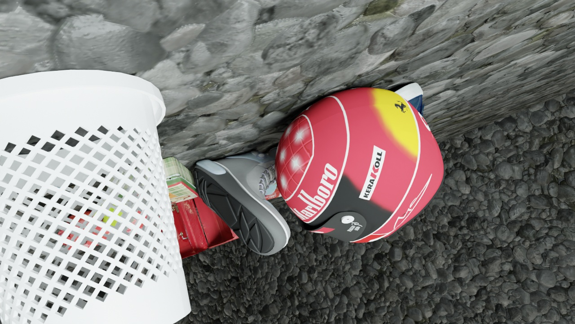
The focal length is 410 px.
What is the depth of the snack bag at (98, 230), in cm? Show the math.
Endpoints: (57, 234), (141, 212)
True span ≈ 17.6 cm
Apparent span = √((141 − 57)² + (234 − 212)²) = 87 px
Depth = focal length × true span ÷ apparent span = 410 × 17.6 ÷ 87 = 82.9 cm
